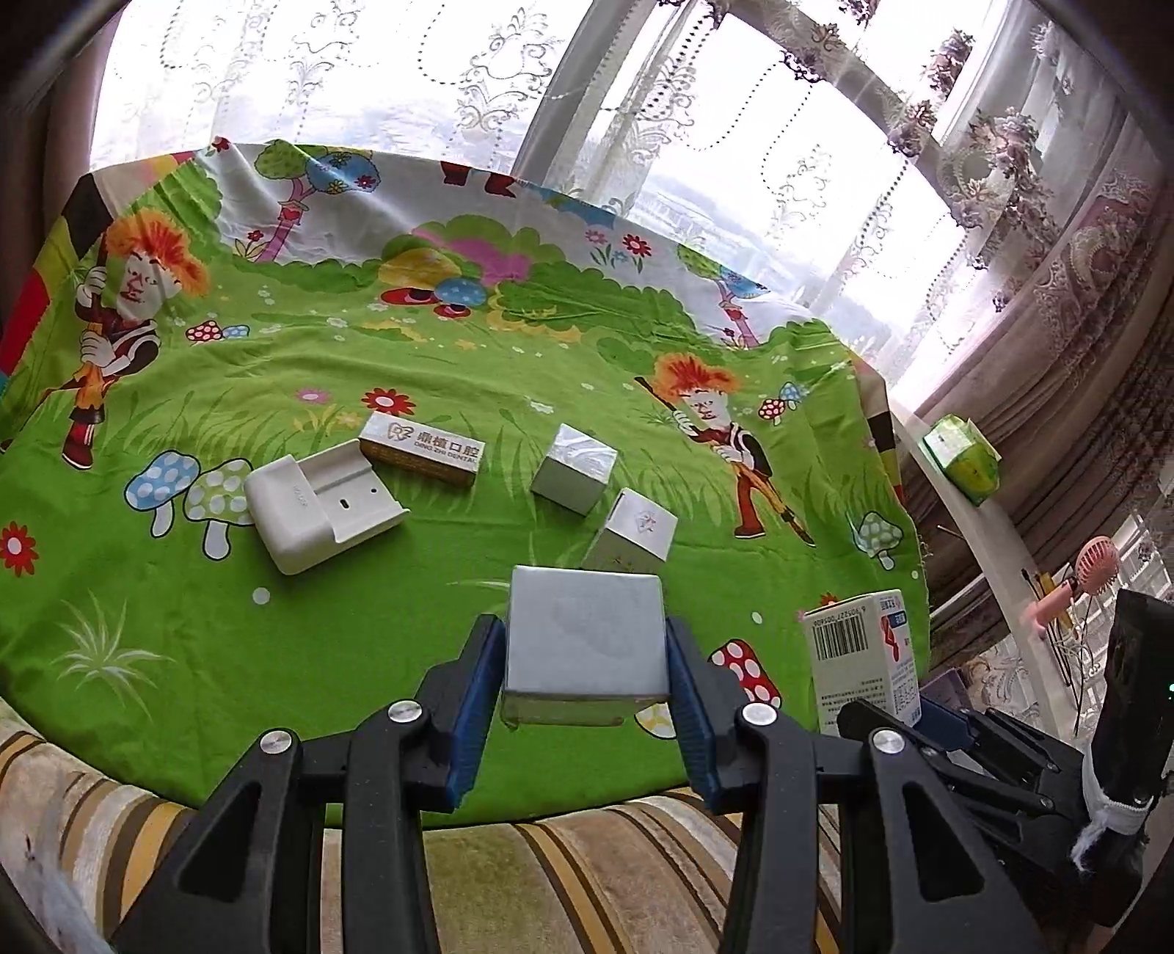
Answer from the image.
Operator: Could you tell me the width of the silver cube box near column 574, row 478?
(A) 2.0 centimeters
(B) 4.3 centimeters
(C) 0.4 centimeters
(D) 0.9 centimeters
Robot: (B) 4.3 centimeters
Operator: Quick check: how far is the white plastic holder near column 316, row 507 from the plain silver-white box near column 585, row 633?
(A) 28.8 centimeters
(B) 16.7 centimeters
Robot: (B) 16.7 centimeters
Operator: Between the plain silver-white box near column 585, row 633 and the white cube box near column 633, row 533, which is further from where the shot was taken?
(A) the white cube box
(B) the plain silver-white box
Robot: (A) the white cube box
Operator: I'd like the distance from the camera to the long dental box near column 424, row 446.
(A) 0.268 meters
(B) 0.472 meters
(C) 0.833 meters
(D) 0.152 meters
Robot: (A) 0.268 meters
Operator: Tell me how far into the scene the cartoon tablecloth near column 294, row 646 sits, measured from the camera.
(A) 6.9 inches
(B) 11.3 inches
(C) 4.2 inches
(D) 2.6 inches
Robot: (A) 6.9 inches
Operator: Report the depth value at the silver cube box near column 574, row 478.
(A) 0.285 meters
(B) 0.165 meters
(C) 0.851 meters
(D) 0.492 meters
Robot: (A) 0.285 meters
